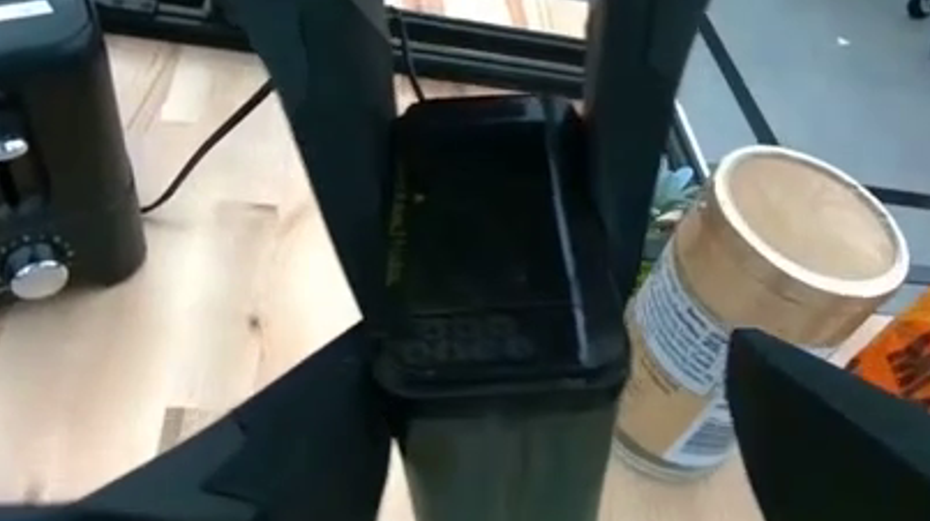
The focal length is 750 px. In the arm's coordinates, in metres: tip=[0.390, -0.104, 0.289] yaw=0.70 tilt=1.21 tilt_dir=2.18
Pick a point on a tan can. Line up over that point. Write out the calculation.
Tan can: pixel (783, 261)
Where the gripper would land: (569, 354)
Offset right in the image ~ 0.073 m
Offset up in the image ~ 0.069 m
Image right, in the arm's axes = (cos(yaw), sin(yaw)) = (cos(0.70), sin(0.70)) = (0.765, 0.644)
Image up, in the arm's axes = (-sin(yaw), cos(yaw)) = (-0.644, 0.765)
Move = offset right * image right + offset up * image up = 0.073 * (0.765, 0.644) + 0.069 * (-0.644, 0.765) = (0.011, 0.100) m
New position = tip + move = (0.390, -0.104) + (0.011, 0.100) = (0.401, -0.004) m
Length of the move = sqrt(0.011**2 + 0.100**2) = 0.101 m
Lined up already (within 0.02 m)? 0.101 >= 0.02, so no
